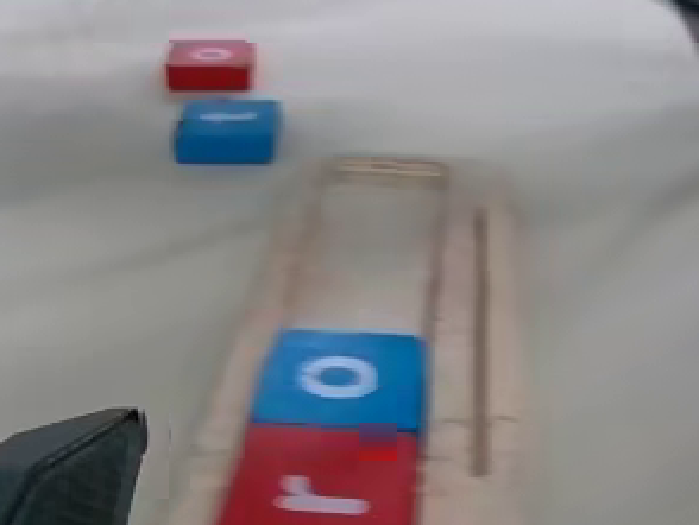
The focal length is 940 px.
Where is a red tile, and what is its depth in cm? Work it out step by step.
Position in the image: (319, 502)
Opposite edges: (225, 496), (413, 510)
Size in pixels = √((413 - 225)² + (510 - 496)²) = 189 px
True size ≈ 2.9 cm
Distance = focal length × true size / size in pixels = 940 × 2.9 / 189 = 14.4 cm
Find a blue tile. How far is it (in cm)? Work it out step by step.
Position in the image: (219, 129)
Opposite edges: (177, 131), (279, 131)
Size in pixels = 279 - 177 = 102 px
True size ≈ 2.9 cm
Distance = focal length × true size / size in pixels = 940 × 2.9 / 102 = 26.7 cm
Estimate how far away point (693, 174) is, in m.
0.271
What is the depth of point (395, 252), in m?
0.216
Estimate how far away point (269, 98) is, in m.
0.297
